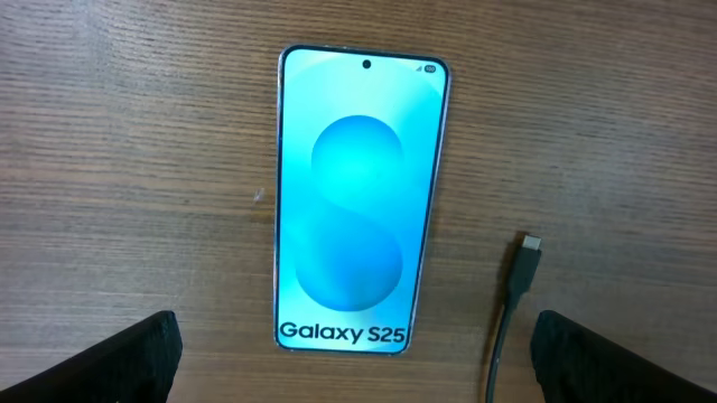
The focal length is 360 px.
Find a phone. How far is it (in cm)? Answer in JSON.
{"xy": [362, 96], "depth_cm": 15.2}
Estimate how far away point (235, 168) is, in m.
0.164
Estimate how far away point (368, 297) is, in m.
0.179
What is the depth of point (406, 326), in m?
0.184
